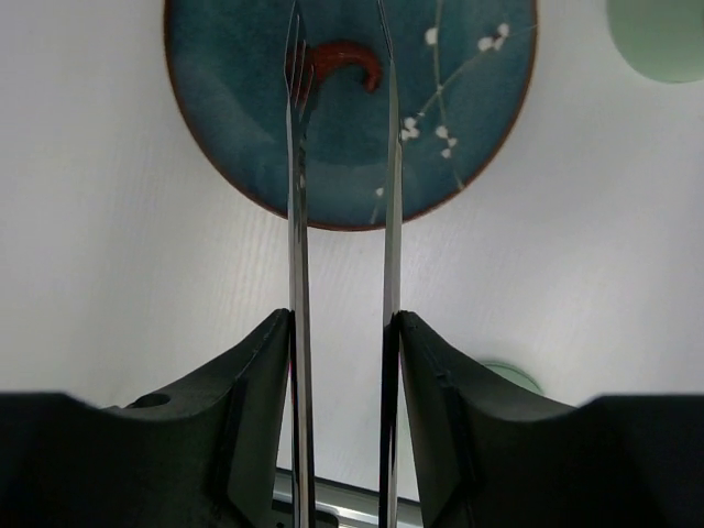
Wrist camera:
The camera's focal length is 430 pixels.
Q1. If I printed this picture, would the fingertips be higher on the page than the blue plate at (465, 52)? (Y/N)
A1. N

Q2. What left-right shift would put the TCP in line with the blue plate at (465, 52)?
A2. right 0.069 meters

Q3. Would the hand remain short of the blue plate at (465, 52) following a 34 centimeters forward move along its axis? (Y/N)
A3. N

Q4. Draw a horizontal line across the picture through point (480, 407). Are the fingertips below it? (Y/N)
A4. N

